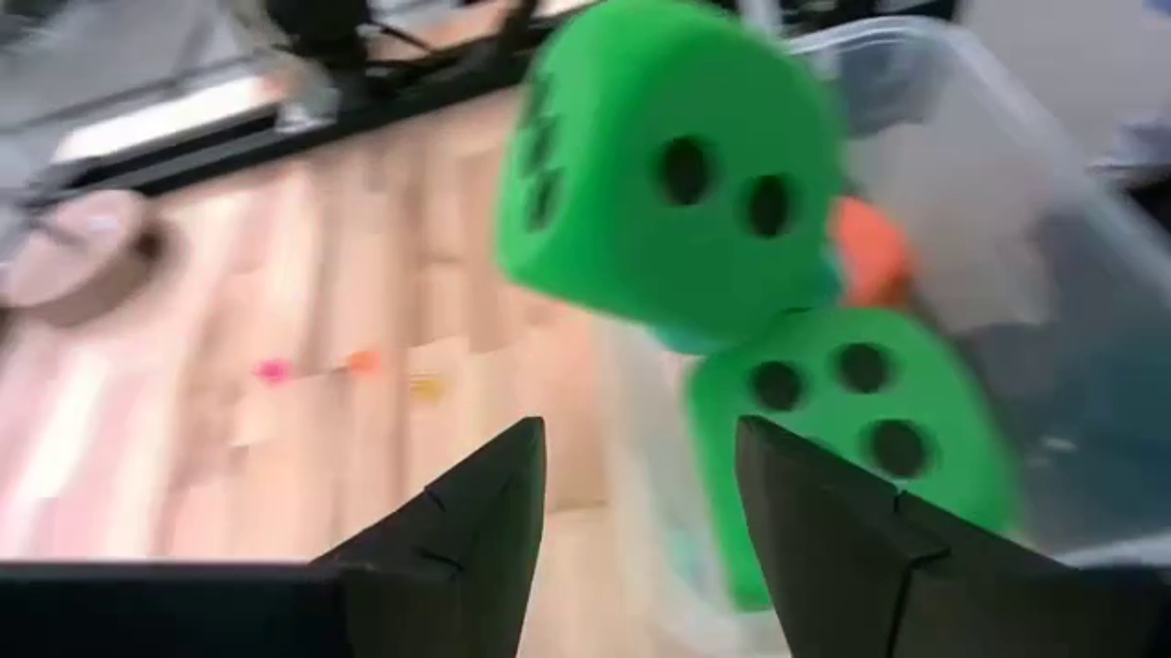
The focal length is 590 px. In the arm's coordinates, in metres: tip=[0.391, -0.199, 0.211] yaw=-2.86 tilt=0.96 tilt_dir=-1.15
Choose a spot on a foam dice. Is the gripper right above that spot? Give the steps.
Foam dice: at (672, 180)
Going straight down, the gripper lands at: (701, 623)
Offset right in the image: about 0.011 m (measured in the arm's xy plane; from this camera angle, the point appears left of the landing spot)
Offset up in the image: about 0.062 m
Image right, in the arm's axes = (cos(yaw), sin(yaw)) = (cos(-2.86), sin(-2.86)) = (-0.961, -0.278)
Image up, in the arm's axes = (-sin(yaw), cos(yaw)) = (0.278, -0.961)
Move = offset right * image right + offset up * image up = 0.011 * (-0.961, -0.278) + 0.062 * (0.278, -0.961) = (0.007, -0.063) m
Goal = tip + move = (0.391, -0.199) + (0.007, -0.063) = (0.398, -0.262) m
Distance to move = sqrt(0.007^2 + (-0.063)^2) = 0.063 m
Lined up (within 0.02 m)? 0.063 >= 0.02, so no
